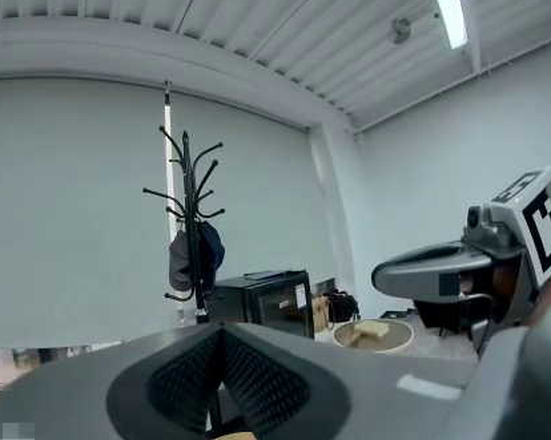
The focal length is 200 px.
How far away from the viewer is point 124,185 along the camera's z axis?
980mm

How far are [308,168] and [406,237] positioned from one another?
170.4 centimetres

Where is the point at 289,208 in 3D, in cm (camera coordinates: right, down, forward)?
(13.5, -11.4, 195.3)

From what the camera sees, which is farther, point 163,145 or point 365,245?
point 365,245

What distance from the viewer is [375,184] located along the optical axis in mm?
2993

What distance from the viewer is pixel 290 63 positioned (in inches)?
71.51

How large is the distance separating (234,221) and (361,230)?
66.24 inches

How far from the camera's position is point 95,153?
87.5 cm

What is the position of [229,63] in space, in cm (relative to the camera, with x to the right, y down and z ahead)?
(-32.6, -137.7, 147.7)

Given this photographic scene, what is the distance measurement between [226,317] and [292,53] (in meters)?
2.277

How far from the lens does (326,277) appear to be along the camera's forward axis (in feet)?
7.044

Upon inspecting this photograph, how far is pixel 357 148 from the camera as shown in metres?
3.096

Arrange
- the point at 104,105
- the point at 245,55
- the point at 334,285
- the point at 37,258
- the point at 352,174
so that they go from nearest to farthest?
the point at 37,258
the point at 104,105
the point at 245,55
the point at 334,285
the point at 352,174

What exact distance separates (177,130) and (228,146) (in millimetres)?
440

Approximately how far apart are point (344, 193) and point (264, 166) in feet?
3.424

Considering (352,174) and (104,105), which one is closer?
(104,105)

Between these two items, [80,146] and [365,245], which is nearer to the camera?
[80,146]

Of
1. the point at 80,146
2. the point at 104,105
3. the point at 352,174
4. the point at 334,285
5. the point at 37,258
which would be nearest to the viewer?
the point at 37,258

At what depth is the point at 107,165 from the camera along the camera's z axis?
920 mm

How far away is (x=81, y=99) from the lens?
0.833 m

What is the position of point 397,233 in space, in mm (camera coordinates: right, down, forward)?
(1739, 176, 2798)

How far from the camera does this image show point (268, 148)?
1.946m

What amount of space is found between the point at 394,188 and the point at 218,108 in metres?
2.550
